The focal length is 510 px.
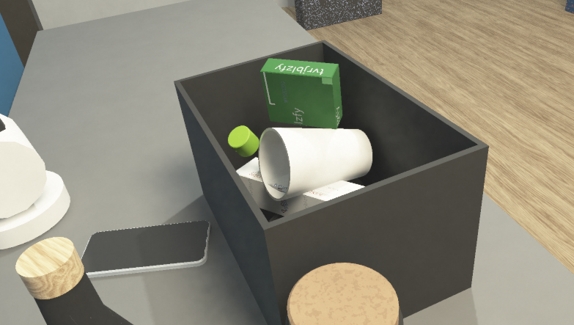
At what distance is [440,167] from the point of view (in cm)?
40.4

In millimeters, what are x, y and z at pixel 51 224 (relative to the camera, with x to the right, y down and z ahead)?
(-308, 82, 663)

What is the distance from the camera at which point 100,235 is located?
0.63 meters

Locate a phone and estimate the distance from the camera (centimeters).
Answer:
(146, 249), 60.1 centimeters

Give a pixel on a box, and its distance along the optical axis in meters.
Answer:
(303, 92), 0.556 meters

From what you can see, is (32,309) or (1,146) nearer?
(32,309)

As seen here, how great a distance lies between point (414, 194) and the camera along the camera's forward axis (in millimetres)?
408

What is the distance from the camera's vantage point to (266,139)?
1.894 ft

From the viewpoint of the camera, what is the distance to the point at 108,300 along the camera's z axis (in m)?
0.55

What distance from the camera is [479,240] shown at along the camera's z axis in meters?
0.56

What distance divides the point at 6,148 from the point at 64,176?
17.8cm

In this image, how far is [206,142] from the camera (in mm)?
500

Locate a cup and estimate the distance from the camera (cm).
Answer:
(311, 158), 53.3 cm

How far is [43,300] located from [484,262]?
431 mm

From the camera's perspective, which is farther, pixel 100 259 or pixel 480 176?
pixel 100 259

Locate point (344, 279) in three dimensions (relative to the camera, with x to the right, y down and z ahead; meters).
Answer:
(0.041, 0.083, 0.360)

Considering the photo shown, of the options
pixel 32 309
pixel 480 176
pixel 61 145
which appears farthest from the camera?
pixel 61 145

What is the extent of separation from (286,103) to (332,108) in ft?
0.18

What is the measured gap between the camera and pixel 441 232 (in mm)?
446

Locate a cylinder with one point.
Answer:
(243, 141)

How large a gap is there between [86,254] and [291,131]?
0.952 feet
